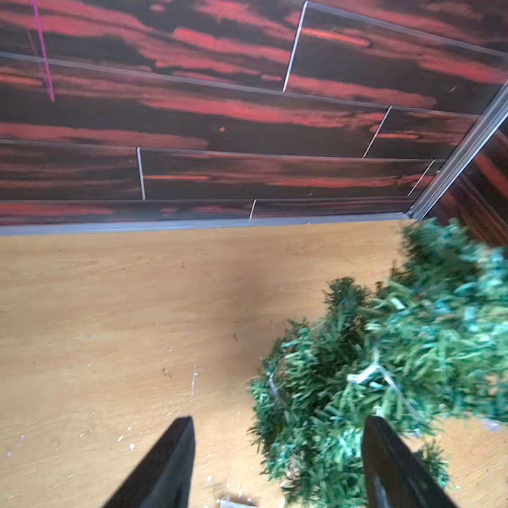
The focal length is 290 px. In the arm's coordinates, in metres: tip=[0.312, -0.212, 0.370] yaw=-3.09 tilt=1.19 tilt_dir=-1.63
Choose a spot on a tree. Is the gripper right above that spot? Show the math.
Tree: at (434, 345)
Spot straight below the gripper: (193, 504)
Gap right in the image ≈ 0.105 m
Gap up in the image ≈ 0.055 m
Image right, in the arm's axes = (cos(yaw), sin(yaw)) = (cos(-3.09), sin(-3.09)) = (-0.999, -0.052)
Image up, in the arm's axes = (-sin(yaw), cos(yaw)) = (0.052, -0.999)
Move = gap right × image right + gap up × image up = 0.105 × (-0.999, -0.052) + 0.055 × (0.052, -0.999) = (-0.102, -0.060) m
Goal = tip + move = (0.312, -0.212) + (-0.102, -0.060) = (0.210, -0.272) m
Distance to move = √((-0.102)² + (-0.060)²) = 0.118 m
Lined up (within 0.02 m)? 0.118 ≥ 0.02, so no
